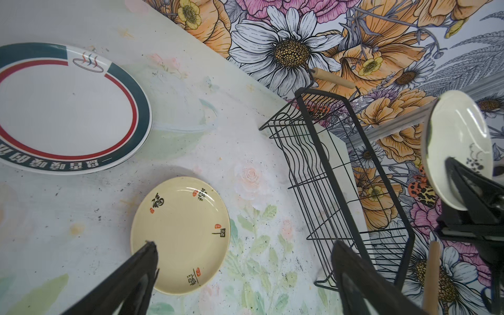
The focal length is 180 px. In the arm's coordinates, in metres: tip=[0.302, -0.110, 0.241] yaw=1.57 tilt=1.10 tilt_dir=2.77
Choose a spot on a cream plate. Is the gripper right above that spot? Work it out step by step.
Cream plate: at (181, 217)
Where the gripper would land: (150, 258)
Gap right in the picture ≈ 0.027 m
Gap up in the picture ≈ 0.054 m
Picture right, in the arm's axes = (cos(yaw), sin(yaw)) = (cos(1.57), sin(1.57)) = (0.001, 1.000)
Picture up, in the arm's axes = (-sin(yaw), cos(yaw)) = (-1.000, 0.001)
Move = gap right × picture right + gap up × picture up = 0.027 × (0.001, 1.000) + 0.054 × (-1.000, 0.001) = (-0.054, 0.027) m
Target = tip + move = (0.302, -0.110) + (-0.054, 0.027) = (0.248, -0.083) m
Distance to move = √((-0.054)² + 0.027²) = 0.060 m
Lined up (within 0.02 m)? 0.060 ≥ 0.02, so no
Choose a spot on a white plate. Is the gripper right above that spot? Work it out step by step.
White plate: at (76, 116)
Where the gripper would land: (150, 258)
Gap right in the picture ≈ -0.137 m
Gap up in the picture ≈ 0.157 m
Picture right, in the arm's axes = (cos(yaw), sin(yaw)) = (cos(1.57), sin(1.57)) = (0.001, 1.000)
Picture up, in the arm's axes = (-sin(yaw), cos(yaw)) = (-1.000, 0.001)
Move = gap right × picture right + gap up × picture up = -0.137 × (0.001, 1.000) + 0.157 × (-1.000, 0.001) = (-0.157, -0.137) m
Target = tip + move = (0.302, -0.110) + (-0.157, -0.137) = (0.145, -0.247) m
Distance to move = √((-0.157)² + (-0.137)²) = 0.208 m
Lined up (within 0.02 m)? 0.208 ≥ 0.02, so no
